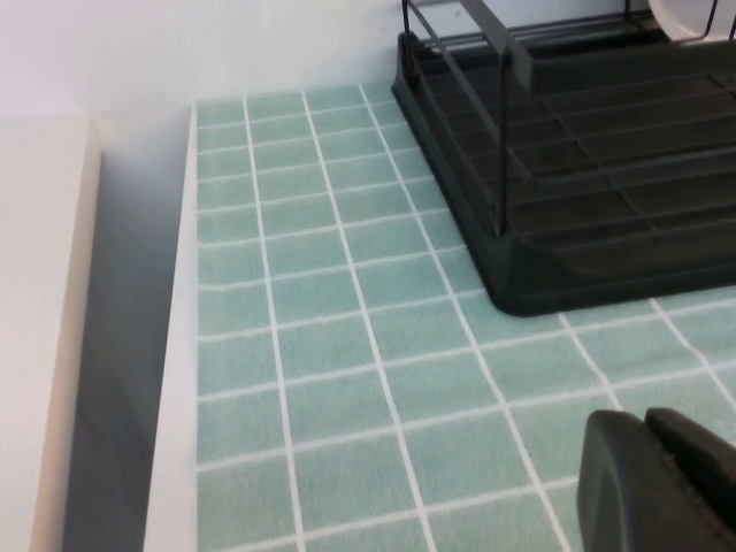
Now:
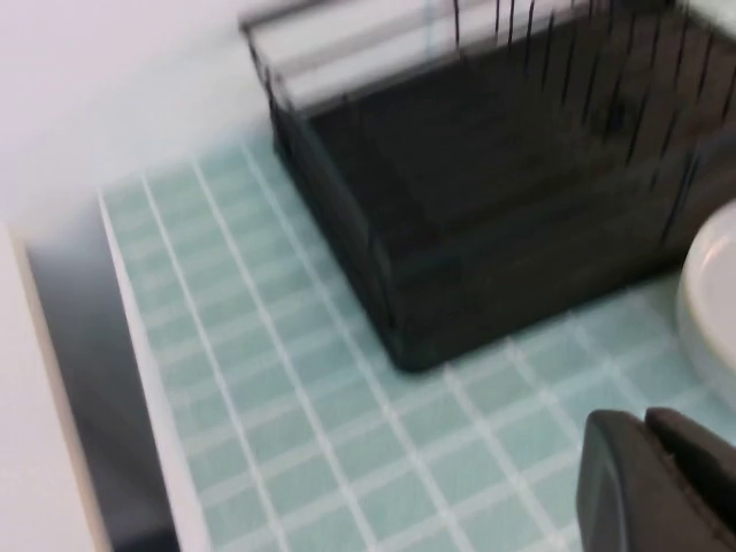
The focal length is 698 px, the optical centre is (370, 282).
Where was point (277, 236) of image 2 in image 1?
[377, 163]
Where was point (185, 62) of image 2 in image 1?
out of view
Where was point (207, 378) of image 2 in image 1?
[253, 278]
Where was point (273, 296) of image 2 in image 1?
[357, 215]
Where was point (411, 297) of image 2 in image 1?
[533, 228]
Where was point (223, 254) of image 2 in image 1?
[310, 171]
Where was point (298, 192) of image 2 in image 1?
[412, 129]
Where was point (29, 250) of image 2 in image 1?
[105, 152]
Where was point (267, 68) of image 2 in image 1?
out of view
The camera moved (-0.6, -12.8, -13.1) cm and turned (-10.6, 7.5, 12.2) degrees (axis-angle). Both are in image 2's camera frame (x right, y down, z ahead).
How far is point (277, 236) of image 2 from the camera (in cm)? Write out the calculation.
In image 1: (377, 163)
Lens distortion: small
With the camera's turn undone = (377, 163) rotated by (10.6, -7.5, -12.2) degrees = (242, 34)
Parallax in y = 34 - 236 = -202 px
Pixels from centre = 34 - 282 = -248 px
Depth = (focal length * move down - pixels from centre * move ahead) / parallax = (698 * (-12.8) - (-248) * (-13.1)) / (-202) = (-8934.4 - 3248.8) / (-202) = -12183.2 / (-202) = 60.3 cm
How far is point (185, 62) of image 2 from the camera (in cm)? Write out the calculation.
In image 1: out of view, so can't triangulate
Depth by eye ≈ 60.9 cm
